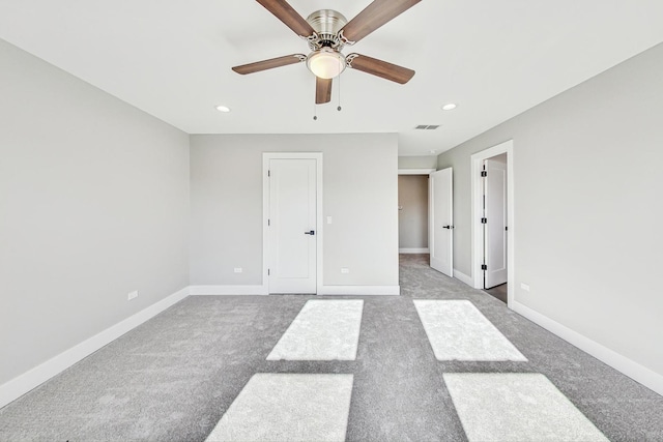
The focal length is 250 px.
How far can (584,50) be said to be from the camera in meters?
1.77

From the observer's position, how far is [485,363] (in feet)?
6.66

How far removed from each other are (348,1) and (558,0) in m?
1.15

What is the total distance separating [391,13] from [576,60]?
1.78 m

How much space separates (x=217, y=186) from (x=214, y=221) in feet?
1.70

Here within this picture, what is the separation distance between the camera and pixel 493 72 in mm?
2061

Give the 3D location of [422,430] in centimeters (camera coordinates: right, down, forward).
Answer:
(53, 122, 143)

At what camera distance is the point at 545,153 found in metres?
2.65

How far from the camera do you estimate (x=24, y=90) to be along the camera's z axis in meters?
1.78

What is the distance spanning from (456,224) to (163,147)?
4779mm

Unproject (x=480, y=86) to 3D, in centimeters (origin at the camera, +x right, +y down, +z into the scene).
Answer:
(138, -125, 229)

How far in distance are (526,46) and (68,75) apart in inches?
140

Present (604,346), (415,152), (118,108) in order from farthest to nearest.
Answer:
1. (415,152)
2. (118,108)
3. (604,346)

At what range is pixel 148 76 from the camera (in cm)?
211

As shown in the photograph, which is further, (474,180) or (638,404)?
(474,180)

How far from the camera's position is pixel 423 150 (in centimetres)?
485

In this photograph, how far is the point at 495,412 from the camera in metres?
1.55

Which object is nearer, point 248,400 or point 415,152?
point 248,400

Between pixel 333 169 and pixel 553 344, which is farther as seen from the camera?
pixel 333 169

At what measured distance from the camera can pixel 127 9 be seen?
142 cm

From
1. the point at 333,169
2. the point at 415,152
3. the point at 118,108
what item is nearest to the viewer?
the point at 118,108

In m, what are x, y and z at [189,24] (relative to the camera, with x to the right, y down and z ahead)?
(-0.88, -1.22, 1.52)

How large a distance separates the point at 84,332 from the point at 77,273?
0.54m
